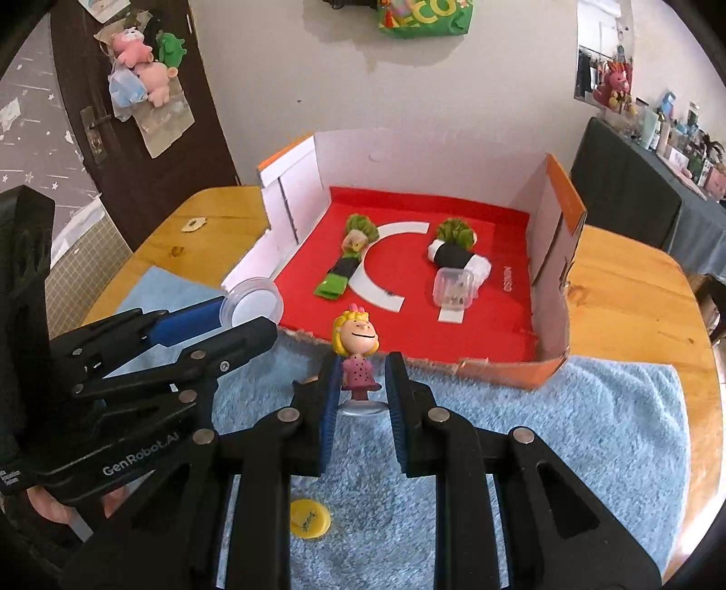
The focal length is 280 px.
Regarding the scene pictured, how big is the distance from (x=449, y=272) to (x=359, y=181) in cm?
17.5

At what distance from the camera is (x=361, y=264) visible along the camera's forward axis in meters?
0.287

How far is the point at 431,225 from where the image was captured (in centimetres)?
31.5

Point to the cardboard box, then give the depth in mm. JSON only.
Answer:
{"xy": [551, 363], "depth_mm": 139}

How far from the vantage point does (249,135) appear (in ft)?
4.099

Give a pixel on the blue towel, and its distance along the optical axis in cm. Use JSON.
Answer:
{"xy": [567, 431], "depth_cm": 14.9}

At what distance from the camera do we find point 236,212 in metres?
0.418

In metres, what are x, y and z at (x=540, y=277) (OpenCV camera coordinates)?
(0.174, -0.015, 0.232)

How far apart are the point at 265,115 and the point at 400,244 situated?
1.287 meters

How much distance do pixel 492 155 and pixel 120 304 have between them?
0.533m

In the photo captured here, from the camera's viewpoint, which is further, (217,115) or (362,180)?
(217,115)

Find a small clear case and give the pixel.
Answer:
[455,286]

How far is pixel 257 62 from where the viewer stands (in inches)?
36.01

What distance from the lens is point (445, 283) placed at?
233 mm

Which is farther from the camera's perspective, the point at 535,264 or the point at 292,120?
the point at 292,120

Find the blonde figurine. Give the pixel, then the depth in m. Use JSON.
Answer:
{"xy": [357, 352], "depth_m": 0.124}

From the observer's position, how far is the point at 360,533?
13.1 cm

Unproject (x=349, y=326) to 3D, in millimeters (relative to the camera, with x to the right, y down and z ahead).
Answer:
(-5, 16, 128)

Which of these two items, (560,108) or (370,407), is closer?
(370,407)

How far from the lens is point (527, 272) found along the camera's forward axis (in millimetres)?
252

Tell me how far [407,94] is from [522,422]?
1188mm
